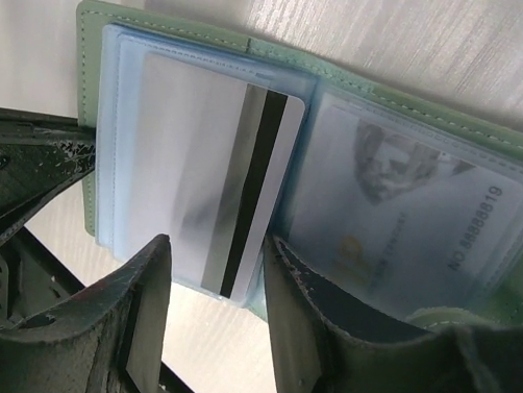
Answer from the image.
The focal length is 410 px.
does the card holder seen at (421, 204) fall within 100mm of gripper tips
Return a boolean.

True

